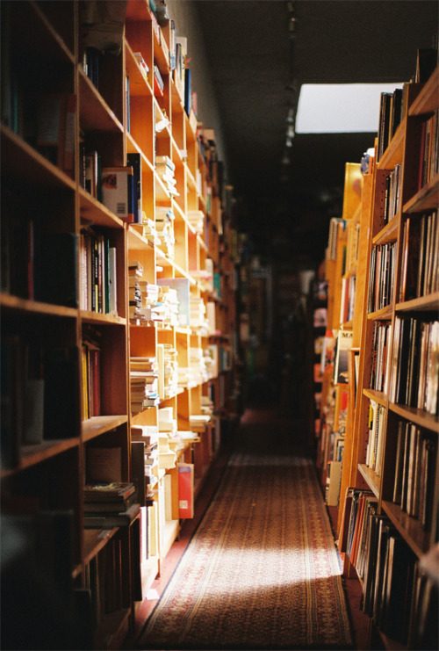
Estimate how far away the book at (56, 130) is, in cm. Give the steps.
Edges: (72, 94), (69, 176)
Physical size ≈ 23.2 cm
Size in the image = √((72 − 69)² + (176 − 94)²) = 82 px
Focal length ≈ 550 px
Distance = focal length × physical size ÷ size in the image = 550 × 23.2 ÷ 82 = 155.6 cm
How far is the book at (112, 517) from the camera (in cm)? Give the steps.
Edges: (84, 524), (140, 513)
Physical size ≈ 19.8 cm
Size in the image = √((140 − 84)² + (524 − 513)²) = 57 px
Distance = focal length × physical size ÷ size in the image = 550 × 19.8 ÷ 57 = 191.1 cm
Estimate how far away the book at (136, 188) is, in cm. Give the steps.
Edges: (133, 153), (136, 223)
Physical size ≈ 28.7 cm
Size in the image = √((136 − 133)² + (223 − 153)²) = 70 px
Distance = focal length × physical size ÷ size in the image = 550 × 28.7 ÷ 70 = 225.5 cm
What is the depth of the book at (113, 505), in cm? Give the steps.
Edges: (84, 510), (136, 500)
Physical size ≈ 18.8 cm
Size in the image = √((136 − 84)² + (510 − 500)²) = 53 px
Distance = focal length × physical size ÷ size in the image = 550 × 18.8 ÷ 53 = 195.1 cm
